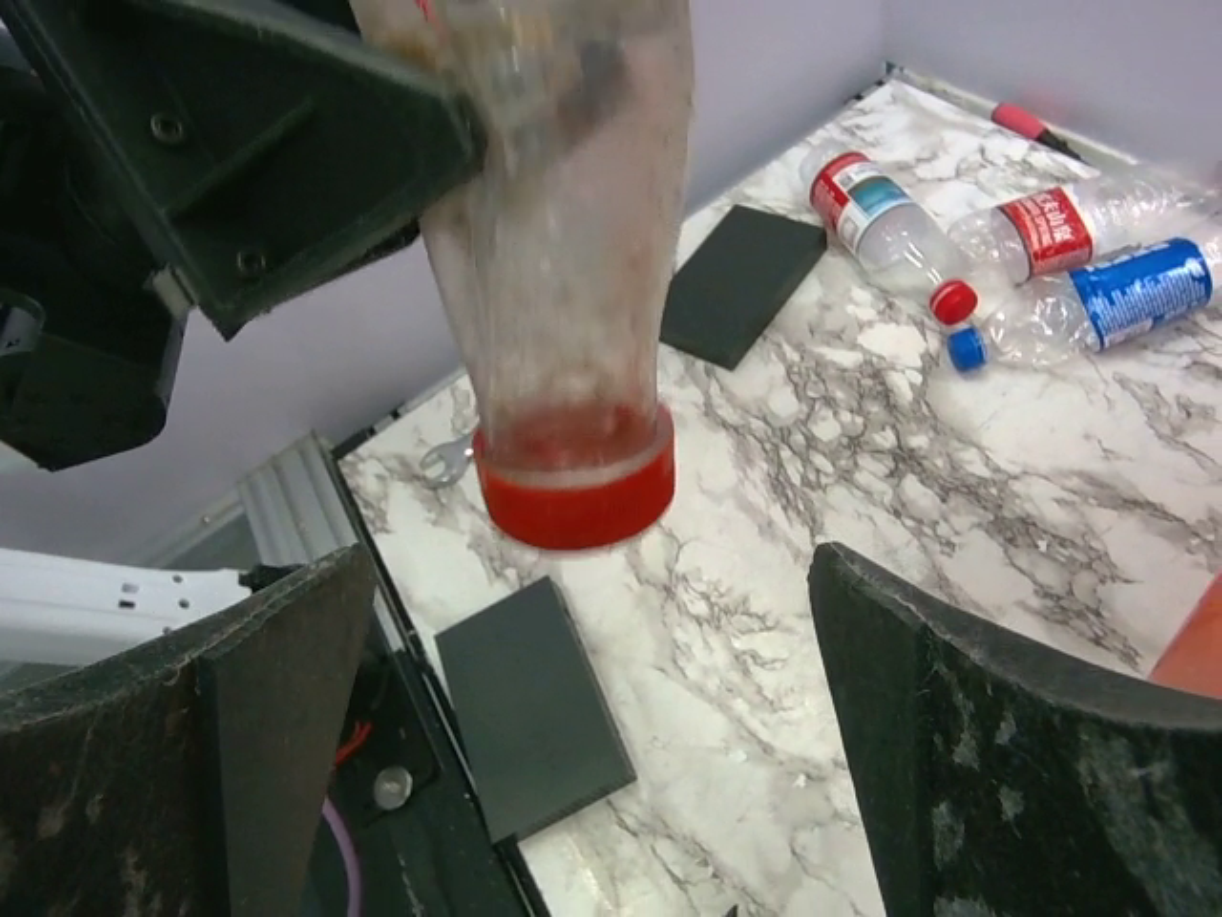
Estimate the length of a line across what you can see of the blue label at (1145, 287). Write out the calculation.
Physical span: about 5.3 cm
Endpoints: (1132, 255), (1161, 324)
Span in the image = sqrt((1161 - 1132)^2 + (324 - 255)^2) = 75 px
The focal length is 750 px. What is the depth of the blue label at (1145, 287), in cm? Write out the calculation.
Depth = focal length * physical span / span in the image = 750 * 5.3 / 75 = 53.0 cm
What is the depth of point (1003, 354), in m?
0.568
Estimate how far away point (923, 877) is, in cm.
9.5
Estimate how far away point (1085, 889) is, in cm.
6.6
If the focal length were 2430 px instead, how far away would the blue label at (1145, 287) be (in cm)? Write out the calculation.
Depth = focal length * physical span / span in the image = 2430 * 5.3 / 75 = 171.7 cm
